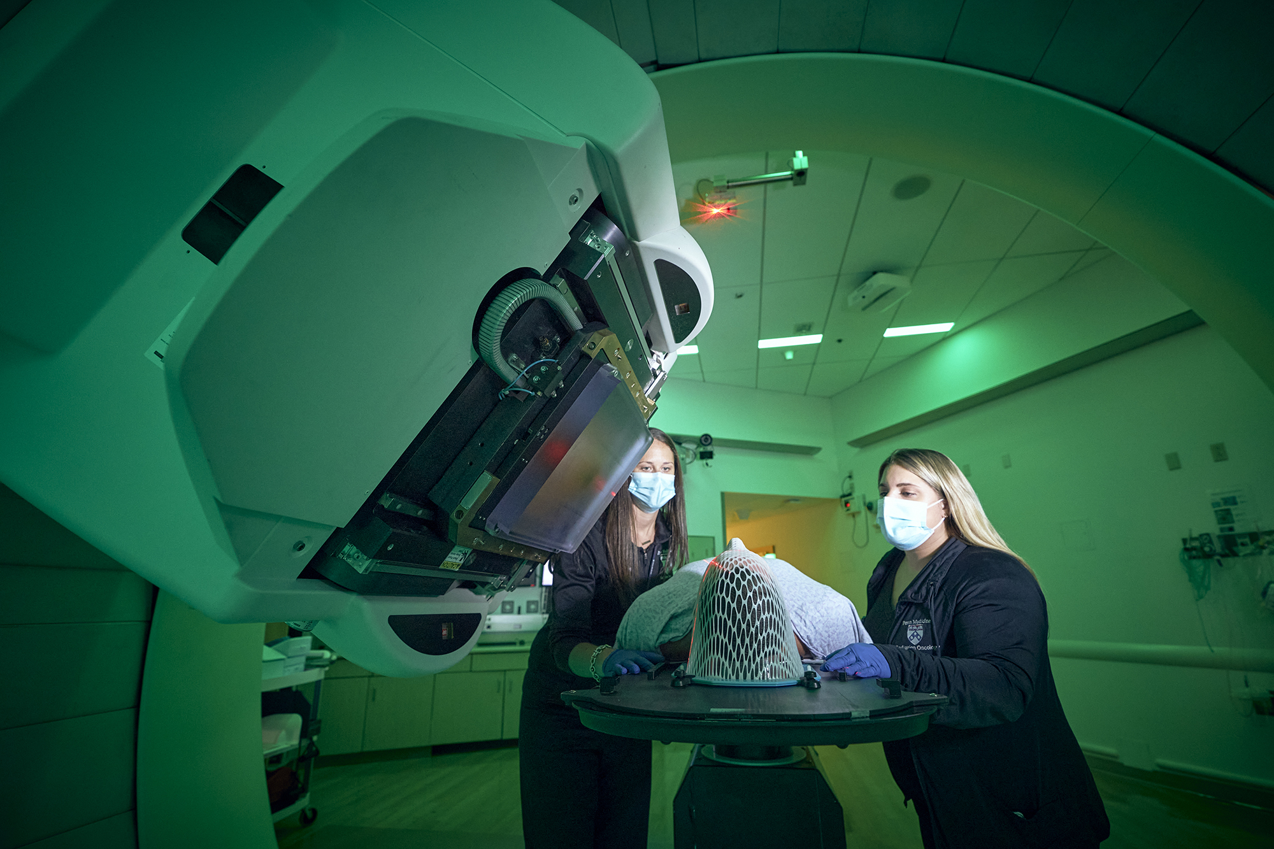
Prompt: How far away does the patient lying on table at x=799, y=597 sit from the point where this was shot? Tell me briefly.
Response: About 135.7 cm from the camera.

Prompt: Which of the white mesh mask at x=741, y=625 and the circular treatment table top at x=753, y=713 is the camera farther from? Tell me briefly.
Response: The farther one is the white mesh mask.

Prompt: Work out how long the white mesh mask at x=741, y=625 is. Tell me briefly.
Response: 27.2 cm end to end.

